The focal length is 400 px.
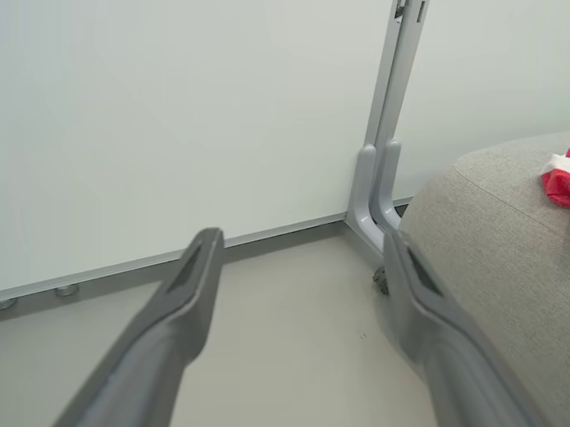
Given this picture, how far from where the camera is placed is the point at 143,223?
0.702 meters

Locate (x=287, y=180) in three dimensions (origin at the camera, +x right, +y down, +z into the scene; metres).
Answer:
(0.009, -0.066, 0.800)

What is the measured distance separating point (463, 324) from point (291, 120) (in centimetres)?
67.9

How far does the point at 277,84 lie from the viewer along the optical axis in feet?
2.252

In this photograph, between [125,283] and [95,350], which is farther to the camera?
[125,283]

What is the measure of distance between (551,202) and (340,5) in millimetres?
445

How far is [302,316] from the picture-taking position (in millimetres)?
754

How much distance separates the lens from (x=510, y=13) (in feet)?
2.746

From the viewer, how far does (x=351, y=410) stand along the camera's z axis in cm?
59.8

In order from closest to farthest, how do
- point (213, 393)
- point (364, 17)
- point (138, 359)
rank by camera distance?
point (138, 359), point (213, 393), point (364, 17)

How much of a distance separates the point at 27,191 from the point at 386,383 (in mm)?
639

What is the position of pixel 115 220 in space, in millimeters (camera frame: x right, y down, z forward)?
(-283, 10, 675)

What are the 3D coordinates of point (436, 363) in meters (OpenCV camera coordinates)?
(0.034, 0.033, 0.083)

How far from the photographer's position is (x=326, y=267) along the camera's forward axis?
0.881 meters

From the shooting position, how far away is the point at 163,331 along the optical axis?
0.261 feet

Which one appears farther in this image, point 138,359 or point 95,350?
point 95,350

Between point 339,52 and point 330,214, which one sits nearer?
point 339,52

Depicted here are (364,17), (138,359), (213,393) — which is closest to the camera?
(138,359)

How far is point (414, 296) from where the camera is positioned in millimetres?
95

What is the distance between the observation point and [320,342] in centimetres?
70.6

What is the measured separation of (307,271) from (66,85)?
0.553 m

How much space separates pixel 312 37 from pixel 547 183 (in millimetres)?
423

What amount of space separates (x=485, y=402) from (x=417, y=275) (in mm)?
36
